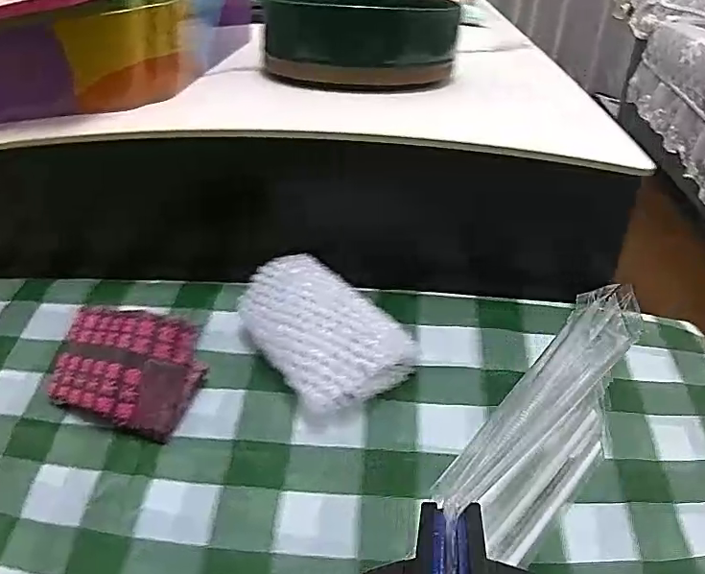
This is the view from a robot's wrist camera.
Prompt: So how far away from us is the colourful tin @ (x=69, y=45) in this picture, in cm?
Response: approx. 31.6 centimetres

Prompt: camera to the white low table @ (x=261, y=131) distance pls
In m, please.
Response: approx. 0.309 metres

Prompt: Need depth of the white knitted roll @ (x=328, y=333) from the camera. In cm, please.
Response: approx. 27.4 centimetres

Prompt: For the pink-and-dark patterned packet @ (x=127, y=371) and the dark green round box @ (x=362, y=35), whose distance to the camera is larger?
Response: the dark green round box

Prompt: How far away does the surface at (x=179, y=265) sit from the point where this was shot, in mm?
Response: approx. 356 millimetres

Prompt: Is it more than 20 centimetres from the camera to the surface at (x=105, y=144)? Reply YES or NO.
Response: YES

